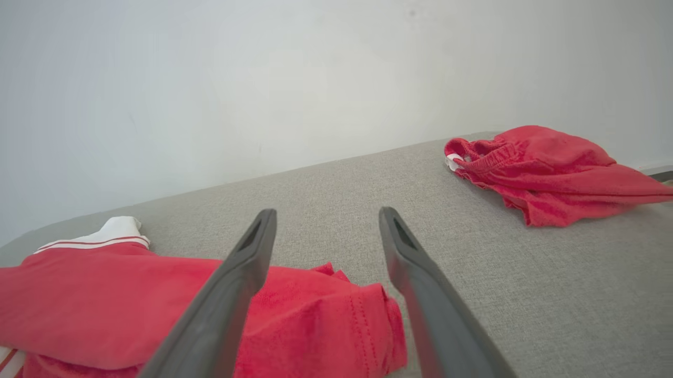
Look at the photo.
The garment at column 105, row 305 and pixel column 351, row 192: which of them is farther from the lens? pixel column 351, row 192
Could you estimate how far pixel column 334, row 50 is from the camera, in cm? 52.9 cm
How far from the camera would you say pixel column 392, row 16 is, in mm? 501 mm
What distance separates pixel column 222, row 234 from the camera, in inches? 12.4 in
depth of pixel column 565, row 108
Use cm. 58.8 cm
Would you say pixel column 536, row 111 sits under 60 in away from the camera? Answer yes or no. yes
